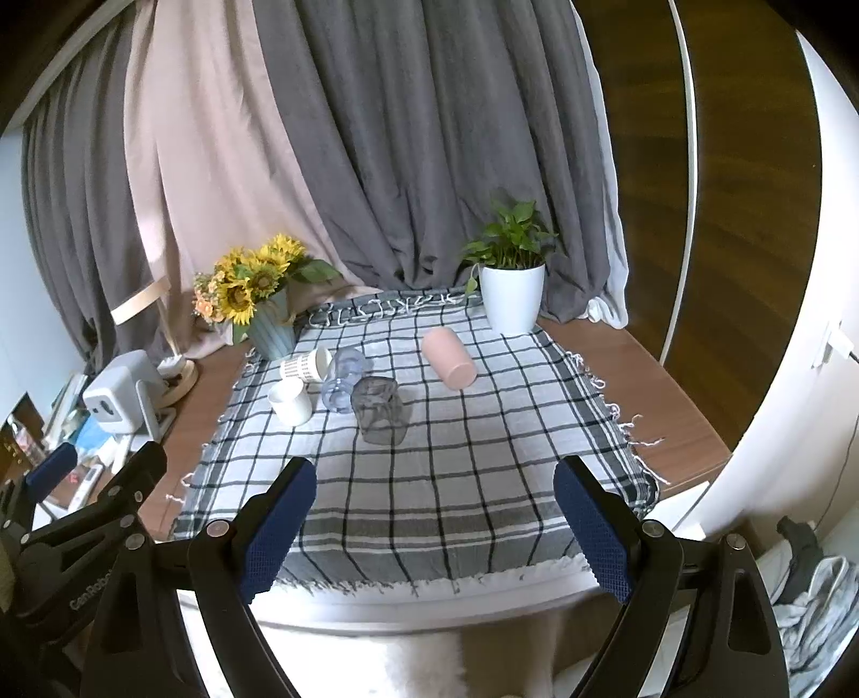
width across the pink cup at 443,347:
7 cm
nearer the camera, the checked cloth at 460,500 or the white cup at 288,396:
the checked cloth
